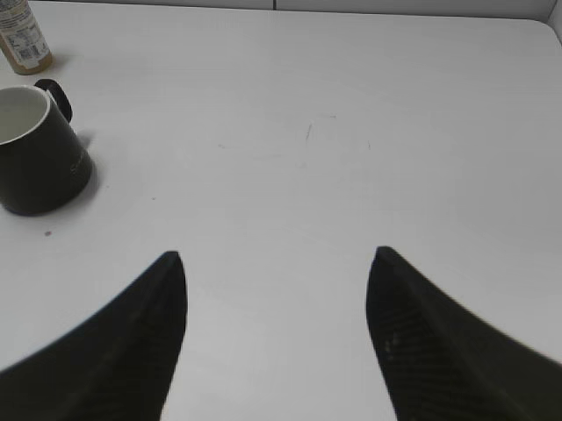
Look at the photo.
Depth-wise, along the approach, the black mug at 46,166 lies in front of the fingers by 259 mm.
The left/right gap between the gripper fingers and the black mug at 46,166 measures 197 mm to the left.
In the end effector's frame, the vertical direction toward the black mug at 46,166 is down.
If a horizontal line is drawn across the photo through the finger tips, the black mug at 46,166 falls above it.
